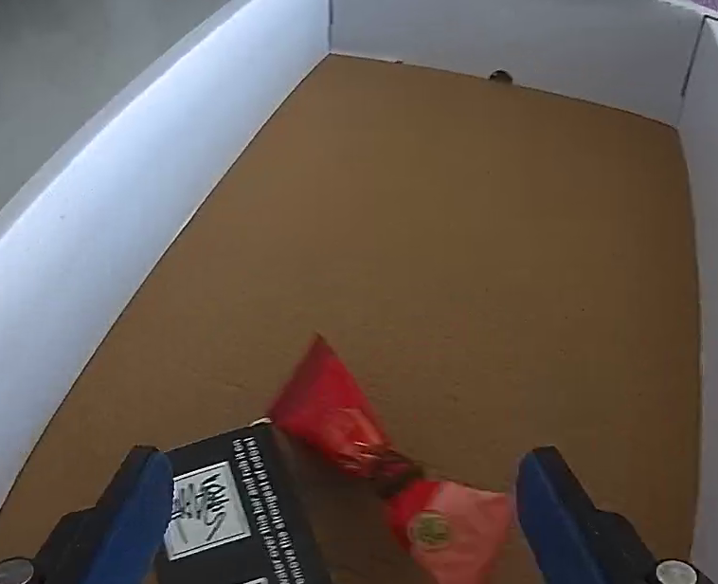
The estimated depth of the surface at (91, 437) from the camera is 25.3 centimeters.
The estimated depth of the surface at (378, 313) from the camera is 29.5 centimeters.
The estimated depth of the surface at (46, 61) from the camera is 171.1 centimeters.
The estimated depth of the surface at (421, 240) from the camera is 32.7 centimeters.
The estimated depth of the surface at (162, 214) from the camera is 32.0 centimeters.
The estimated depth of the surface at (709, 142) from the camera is 31.3 centimeters.
